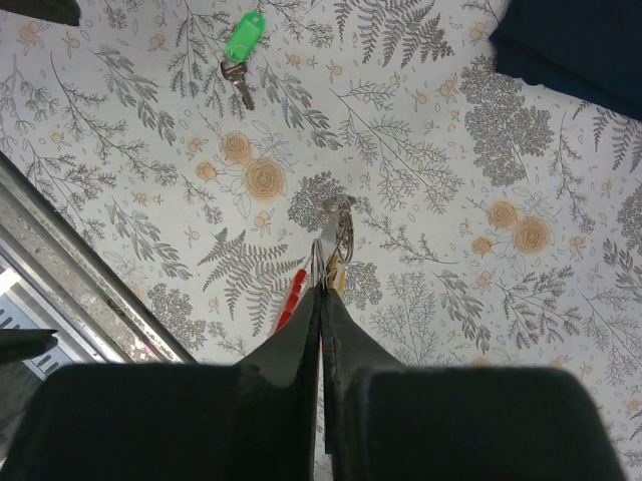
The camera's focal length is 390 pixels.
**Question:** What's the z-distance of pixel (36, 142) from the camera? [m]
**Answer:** Approximately 0.374 meters

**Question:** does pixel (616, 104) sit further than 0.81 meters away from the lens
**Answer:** Nope

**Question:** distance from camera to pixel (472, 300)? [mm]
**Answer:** Approximately 428 millimeters

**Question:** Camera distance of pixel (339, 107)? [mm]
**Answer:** Approximately 384 millimeters

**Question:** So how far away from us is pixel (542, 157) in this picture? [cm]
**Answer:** Approximately 40.4 centimeters

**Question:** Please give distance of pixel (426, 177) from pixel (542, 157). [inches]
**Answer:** Approximately 4.9 inches

